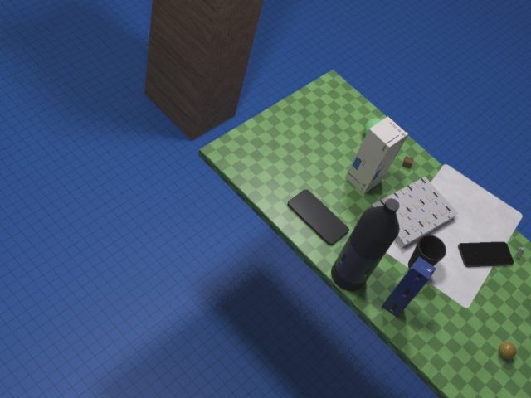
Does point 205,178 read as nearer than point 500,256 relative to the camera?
No

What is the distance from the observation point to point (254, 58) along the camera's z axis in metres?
3.296

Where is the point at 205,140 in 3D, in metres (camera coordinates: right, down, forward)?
(-0.255, -0.248, 2.961)

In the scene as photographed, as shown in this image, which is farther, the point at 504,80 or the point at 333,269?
the point at 504,80

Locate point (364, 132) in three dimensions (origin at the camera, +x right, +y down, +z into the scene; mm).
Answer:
(274, -185, 1935)

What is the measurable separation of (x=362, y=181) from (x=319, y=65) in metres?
1.654

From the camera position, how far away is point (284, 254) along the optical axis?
272.0cm

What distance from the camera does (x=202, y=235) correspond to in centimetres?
269.5

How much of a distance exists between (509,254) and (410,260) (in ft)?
0.960

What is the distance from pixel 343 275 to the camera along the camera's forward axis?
5.338 feet

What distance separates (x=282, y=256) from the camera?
2715mm

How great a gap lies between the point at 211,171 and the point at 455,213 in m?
1.277

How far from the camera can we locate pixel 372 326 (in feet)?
5.389

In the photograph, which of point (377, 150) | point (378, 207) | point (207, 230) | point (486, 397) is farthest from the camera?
point (207, 230)

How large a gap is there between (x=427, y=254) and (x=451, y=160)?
154.5 cm

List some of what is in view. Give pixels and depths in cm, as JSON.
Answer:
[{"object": "phone", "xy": [318, 216], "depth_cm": 176.1}, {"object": "cup", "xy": [428, 249], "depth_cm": 172.3}]

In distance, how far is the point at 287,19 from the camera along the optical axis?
3498mm

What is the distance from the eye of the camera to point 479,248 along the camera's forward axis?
1806mm
